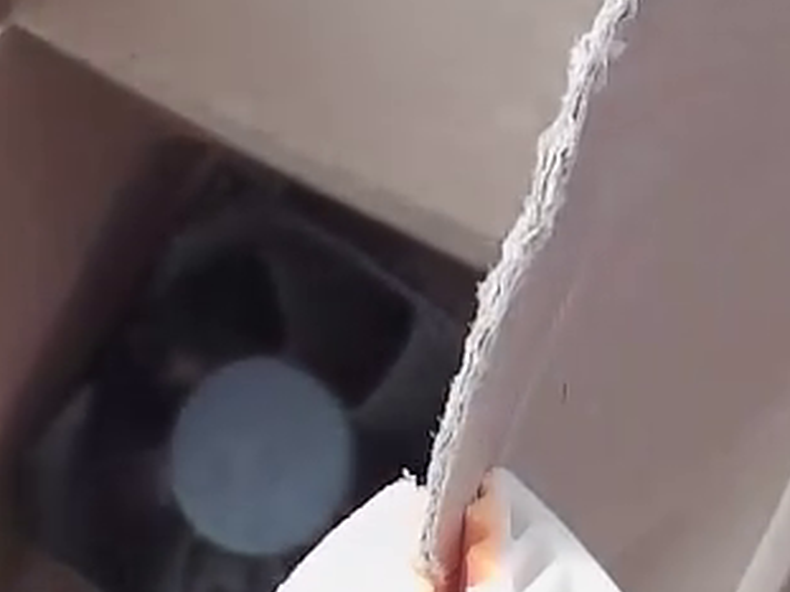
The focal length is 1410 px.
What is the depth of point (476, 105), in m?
0.218
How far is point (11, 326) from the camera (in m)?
0.295
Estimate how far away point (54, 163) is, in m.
0.287
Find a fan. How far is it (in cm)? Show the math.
Location: (275, 377)
Endpoints: (99, 583), (381, 256)
Size in pixels = √((381 - 99)² + (583 - 256)²) = 432 px
Real size ≈ 9.4 cm
Depth = focal length × real size / size in pixels = 1410 × 9.4 / 432 = 30.7 cm
